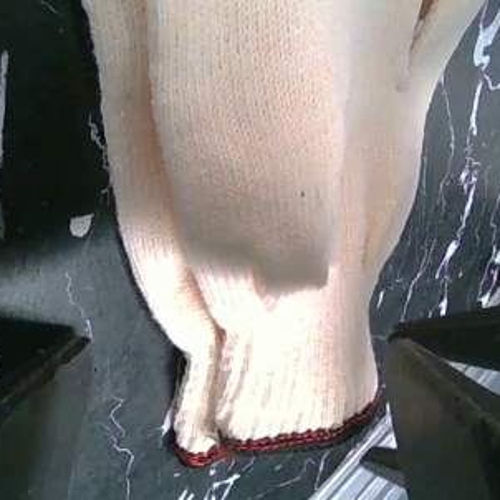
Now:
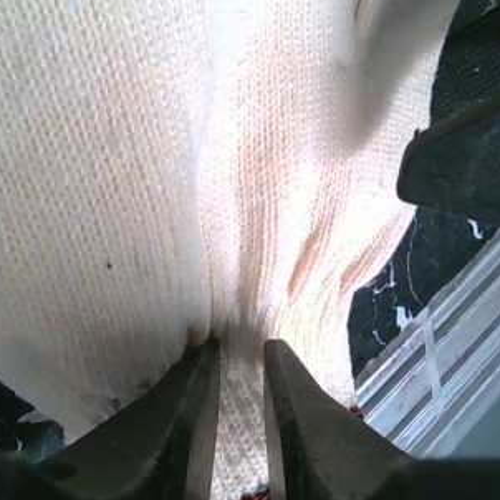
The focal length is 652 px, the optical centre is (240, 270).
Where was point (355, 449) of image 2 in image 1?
on the gripper
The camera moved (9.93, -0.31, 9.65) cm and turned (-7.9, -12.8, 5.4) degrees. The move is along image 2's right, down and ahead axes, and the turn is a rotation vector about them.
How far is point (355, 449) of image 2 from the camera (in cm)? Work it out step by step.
Match in image 1: it moves with the camera, so can't triangulate
Estimated depth ≈ 8.2 cm
